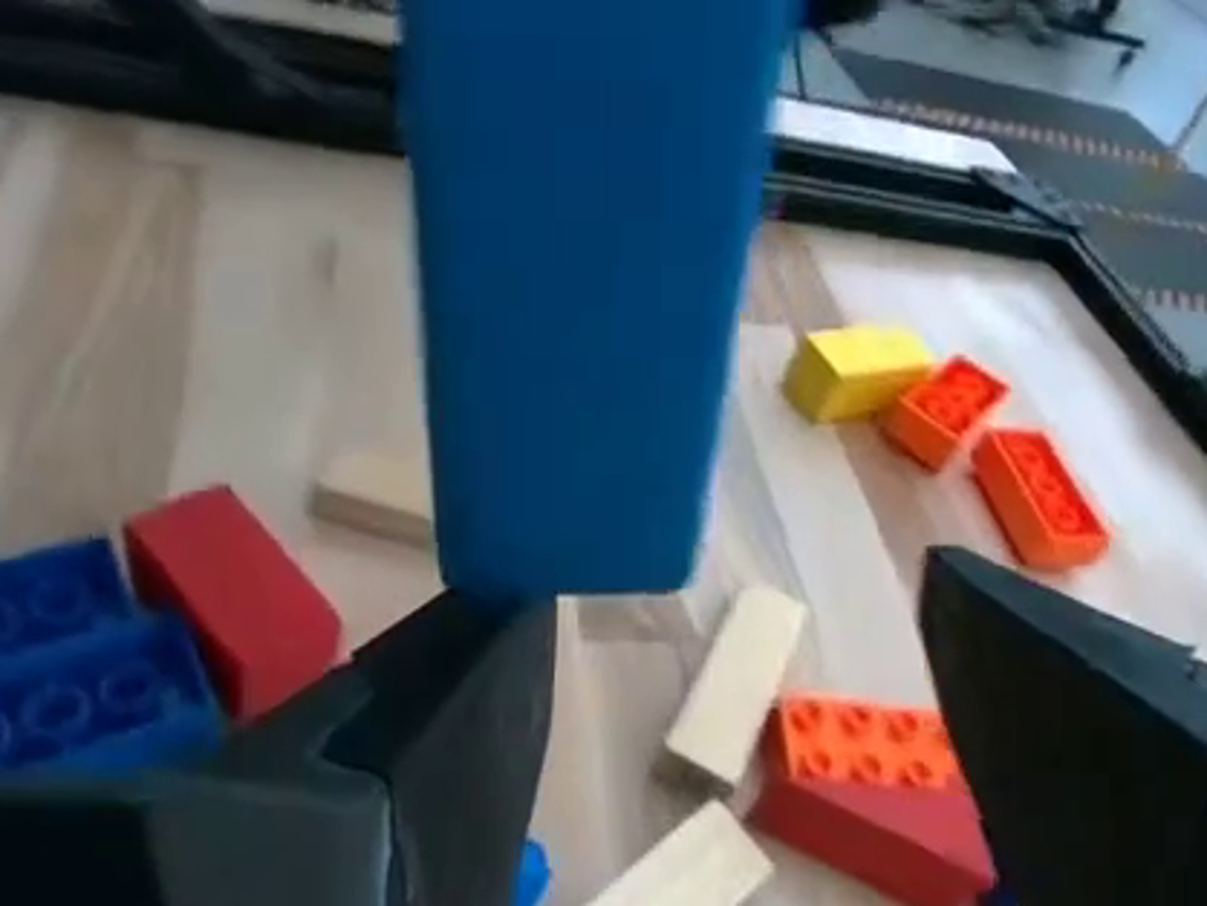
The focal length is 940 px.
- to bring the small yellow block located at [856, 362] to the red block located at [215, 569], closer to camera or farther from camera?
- closer
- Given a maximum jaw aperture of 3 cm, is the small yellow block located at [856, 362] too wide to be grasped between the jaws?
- yes
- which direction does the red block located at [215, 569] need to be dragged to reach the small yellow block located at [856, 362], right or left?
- right
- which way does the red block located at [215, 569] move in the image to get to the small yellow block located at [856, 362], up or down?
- up
